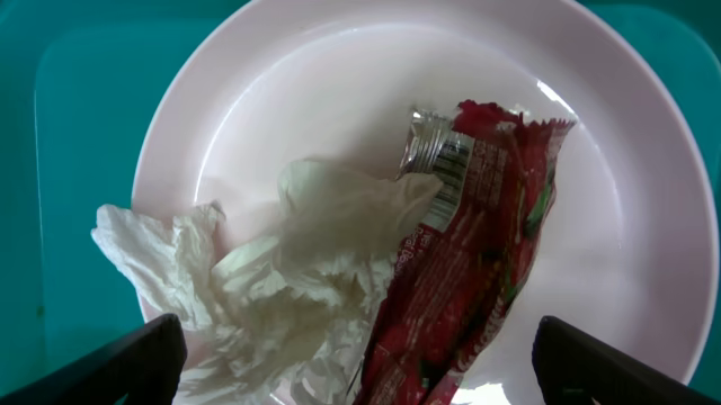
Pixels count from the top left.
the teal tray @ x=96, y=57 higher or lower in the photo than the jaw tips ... higher
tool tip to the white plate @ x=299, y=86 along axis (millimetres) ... 67
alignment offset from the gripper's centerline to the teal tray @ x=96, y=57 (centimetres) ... left by 12; up by 6
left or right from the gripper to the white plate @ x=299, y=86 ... left
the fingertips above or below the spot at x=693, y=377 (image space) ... above
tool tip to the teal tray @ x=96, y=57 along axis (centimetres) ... 10
